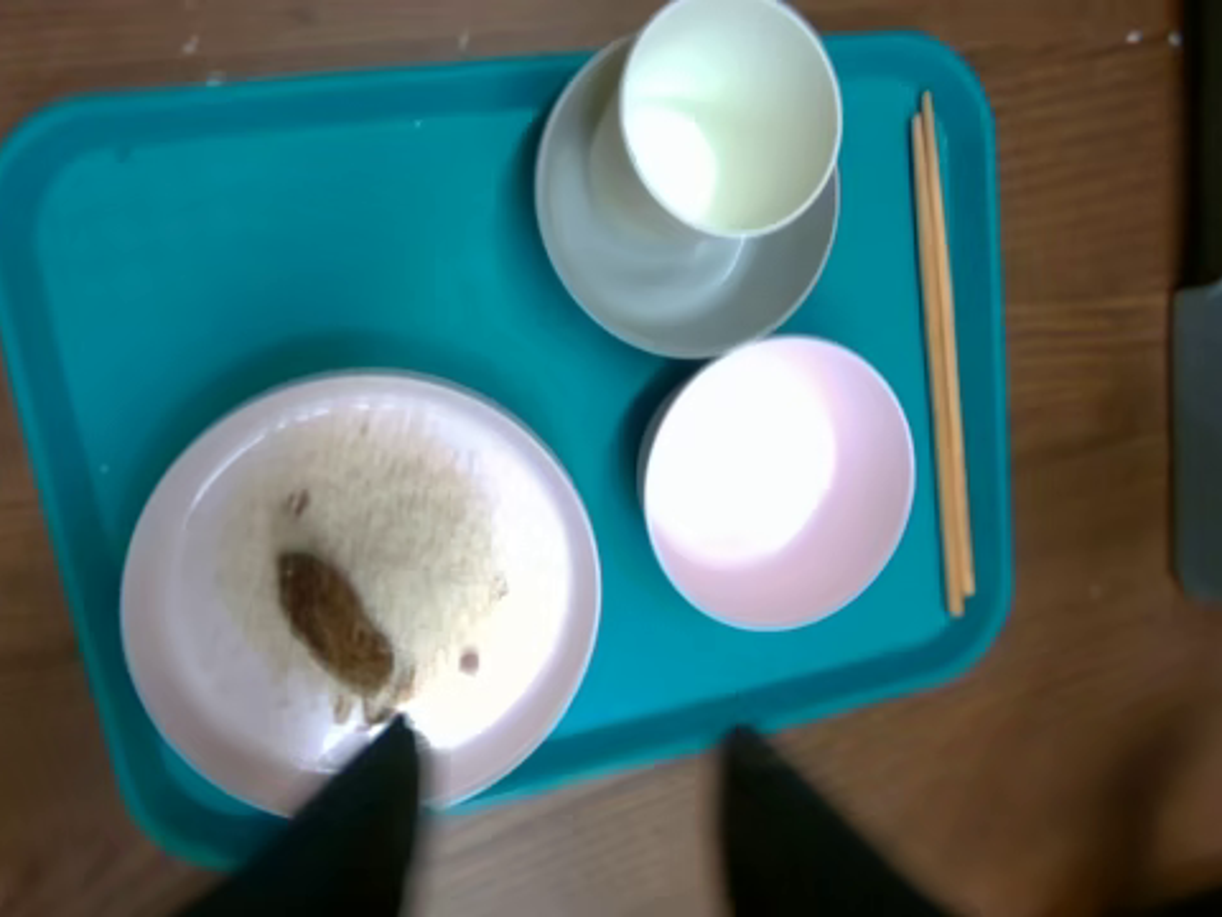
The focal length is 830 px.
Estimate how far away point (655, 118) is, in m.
0.262
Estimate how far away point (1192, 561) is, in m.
0.445
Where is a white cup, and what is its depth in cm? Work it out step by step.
Location: (721, 123)
Endpoints: (602, 119), (841, 119)
Apparent span = 841 - 602 = 239 px
Actual span ≈ 8.0 cm
Distance from the camera = focal length * actual span / apparent span = 830 * 8.0 / 239 = 27.8 cm
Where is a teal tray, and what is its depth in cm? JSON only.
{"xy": [253, 233], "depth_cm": 31.8}
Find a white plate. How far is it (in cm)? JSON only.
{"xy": [243, 711], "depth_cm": 33.8}
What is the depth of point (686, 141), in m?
0.266
